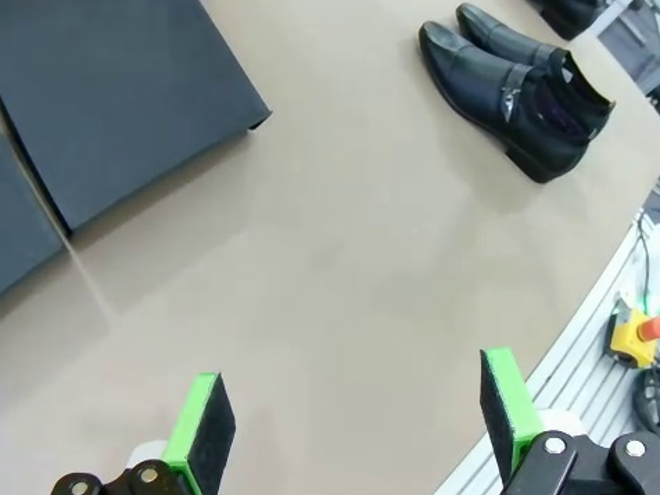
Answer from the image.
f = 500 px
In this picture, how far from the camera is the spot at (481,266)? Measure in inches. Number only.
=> 22
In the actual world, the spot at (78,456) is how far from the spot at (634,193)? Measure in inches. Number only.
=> 32
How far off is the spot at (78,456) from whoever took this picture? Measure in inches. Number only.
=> 14
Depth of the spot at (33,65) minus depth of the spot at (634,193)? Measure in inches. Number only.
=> -13
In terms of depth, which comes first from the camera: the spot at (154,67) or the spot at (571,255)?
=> spot at (154,67)
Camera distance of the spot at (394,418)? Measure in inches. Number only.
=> 18
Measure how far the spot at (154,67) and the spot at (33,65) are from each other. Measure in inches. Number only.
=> 4
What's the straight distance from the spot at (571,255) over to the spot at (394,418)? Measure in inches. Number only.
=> 13
